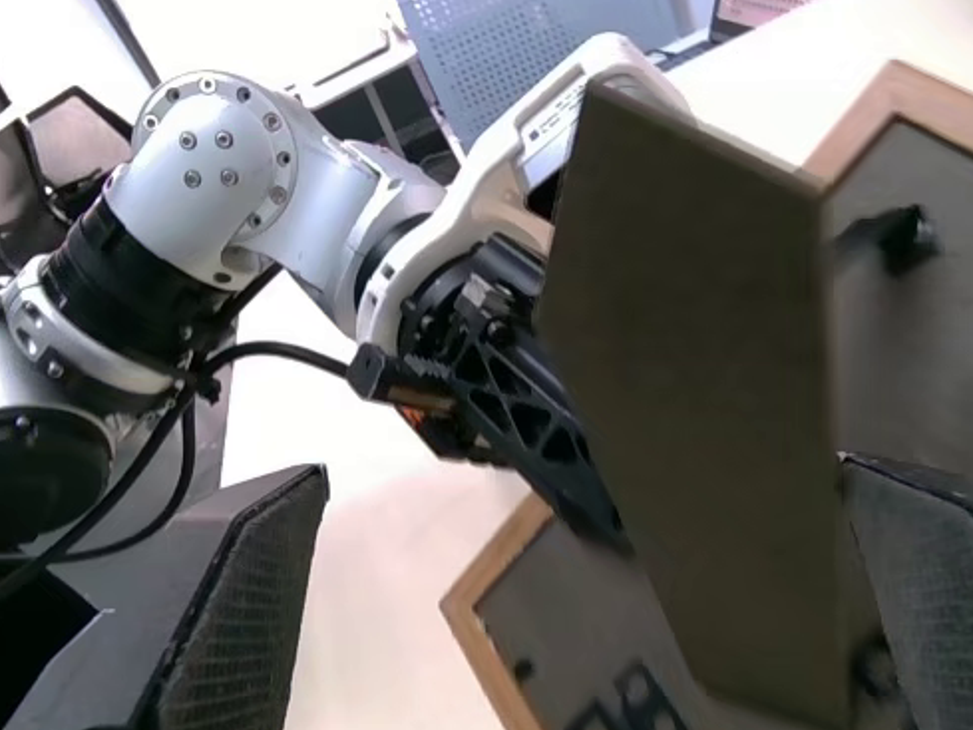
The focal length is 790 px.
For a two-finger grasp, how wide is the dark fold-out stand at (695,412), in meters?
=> I'd estimate 0.037 m.
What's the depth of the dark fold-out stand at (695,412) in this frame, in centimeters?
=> That's 11.0 cm.
